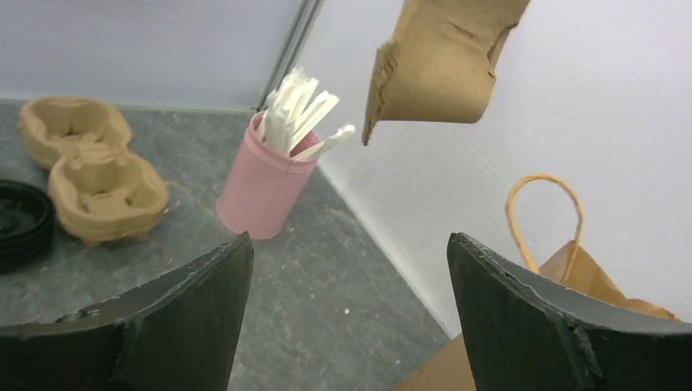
Query: Is the point at <419, 81> further away from the camera than the paper bag at <600, 278>? Format: JSON
Result: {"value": false}
Query: How far from the camera would you say the point at <235, 286> is? Answer in inches. Round it. Format: JSON
Result: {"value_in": 5}
Query: Does the point at <565, 92> or the point at <65, 331> sit farther from the camera? Format: JSON
Result: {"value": "point at <565, 92>"}
Query: Estimate how far from the lens the point at <164, 16> is. Answer in inches. Round it. Format: JSON
Result: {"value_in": 26}
Query: What is the distance between the camera and the point at <530, 139>? Answer in inches. Round it. Format: JSON
Result: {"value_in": 21}
Query: Could you work out the distance between the paper bag at <600, 278> and the point at <530, 139>? Answer in inches. Round it. Format: JSON
Result: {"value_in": 11}
Query: what's the real distance the point at <565, 92> to the point at <525, 222>
Answer in inches. Round it. Format: JSON
Result: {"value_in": 7}
Query: How far off is the point at <525, 222> from whoever took this picture? Answer in inches. Round it. Format: JSON
Result: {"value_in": 22}
